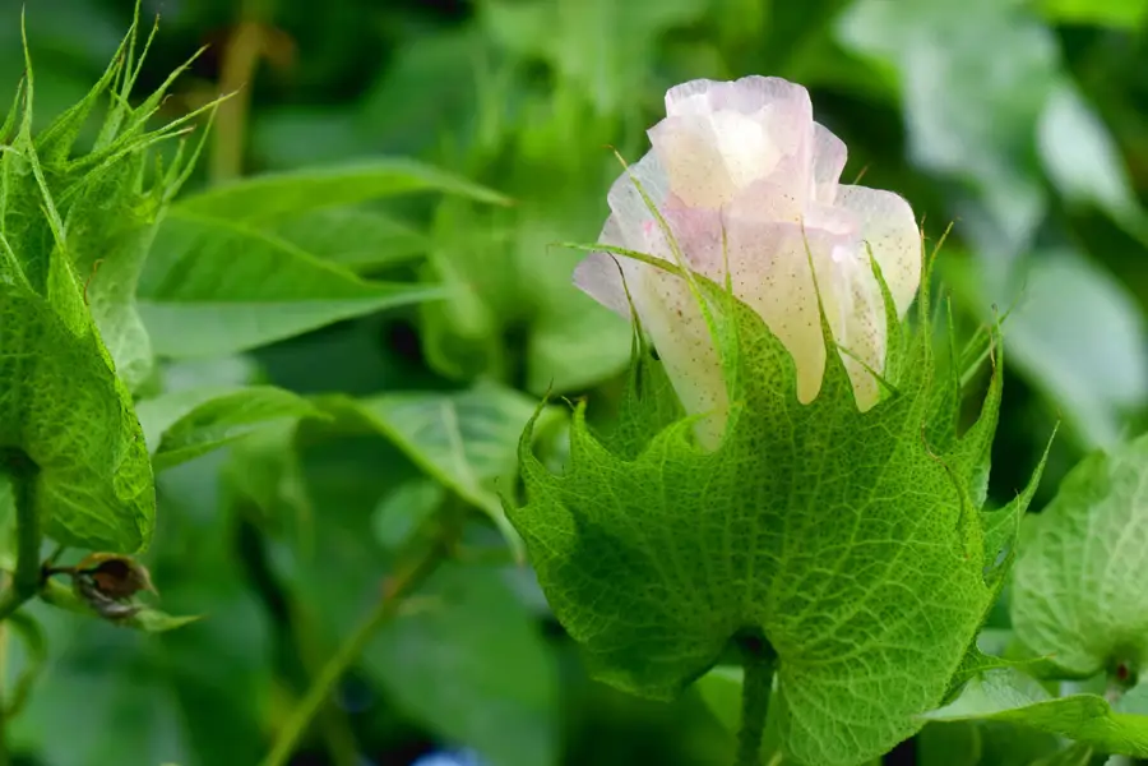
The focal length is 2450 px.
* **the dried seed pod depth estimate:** 29 cm
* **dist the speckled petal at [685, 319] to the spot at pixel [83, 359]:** 6 cm
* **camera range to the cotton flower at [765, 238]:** 26 cm
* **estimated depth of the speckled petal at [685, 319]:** 26 cm
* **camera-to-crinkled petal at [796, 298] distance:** 26 cm
